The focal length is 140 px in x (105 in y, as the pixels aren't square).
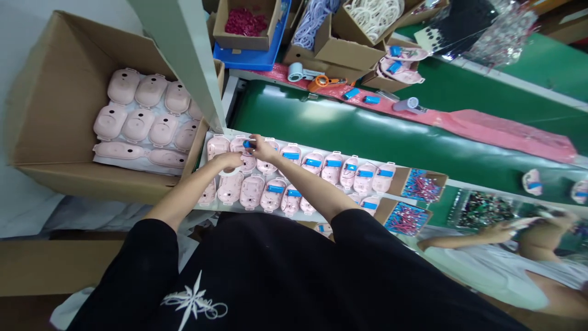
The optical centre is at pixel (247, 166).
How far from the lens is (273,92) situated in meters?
0.76

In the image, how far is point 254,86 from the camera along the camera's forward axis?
0.67 metres

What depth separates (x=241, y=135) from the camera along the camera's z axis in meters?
0.58

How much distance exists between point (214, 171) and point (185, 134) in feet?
1.26

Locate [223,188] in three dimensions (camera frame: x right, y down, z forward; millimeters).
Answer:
(-100, 125, 610)

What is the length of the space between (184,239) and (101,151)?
2.983 ft

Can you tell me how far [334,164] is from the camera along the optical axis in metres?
0.65

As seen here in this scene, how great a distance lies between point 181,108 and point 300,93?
541 millimetres

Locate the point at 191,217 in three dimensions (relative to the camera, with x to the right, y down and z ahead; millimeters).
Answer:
(-410, 501, 1067)

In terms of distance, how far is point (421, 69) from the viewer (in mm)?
731

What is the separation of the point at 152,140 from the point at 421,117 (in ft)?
4.23

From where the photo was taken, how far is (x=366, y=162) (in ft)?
2.20

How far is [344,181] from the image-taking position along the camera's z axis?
2.219 feet

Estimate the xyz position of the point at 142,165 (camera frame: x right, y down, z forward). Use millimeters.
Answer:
(-460, -6, 638)

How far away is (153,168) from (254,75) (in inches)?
26.90

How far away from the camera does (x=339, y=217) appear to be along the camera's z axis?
31.0 centimetres

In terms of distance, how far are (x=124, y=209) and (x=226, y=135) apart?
1.00m

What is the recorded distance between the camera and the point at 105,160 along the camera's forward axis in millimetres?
630
